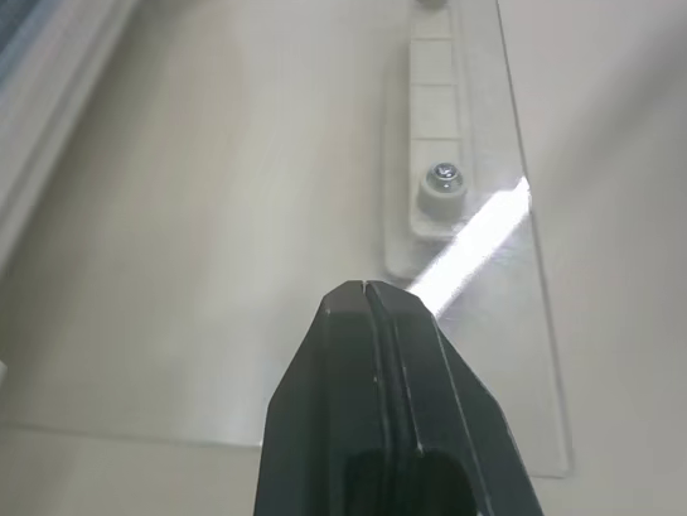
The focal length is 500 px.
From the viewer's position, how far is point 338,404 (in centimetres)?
6.1

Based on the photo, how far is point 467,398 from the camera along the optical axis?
2.49 inches

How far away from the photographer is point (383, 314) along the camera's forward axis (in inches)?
2.90

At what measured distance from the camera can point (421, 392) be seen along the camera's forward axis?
0.204ft

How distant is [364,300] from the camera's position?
80 mm

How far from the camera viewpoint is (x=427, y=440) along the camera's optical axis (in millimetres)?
57

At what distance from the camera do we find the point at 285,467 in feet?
0.19

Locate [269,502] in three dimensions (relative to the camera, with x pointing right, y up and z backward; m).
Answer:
(-0.008, -0.028, -0.055)

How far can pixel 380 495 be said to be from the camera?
0.194 ft

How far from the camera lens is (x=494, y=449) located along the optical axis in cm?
5.9
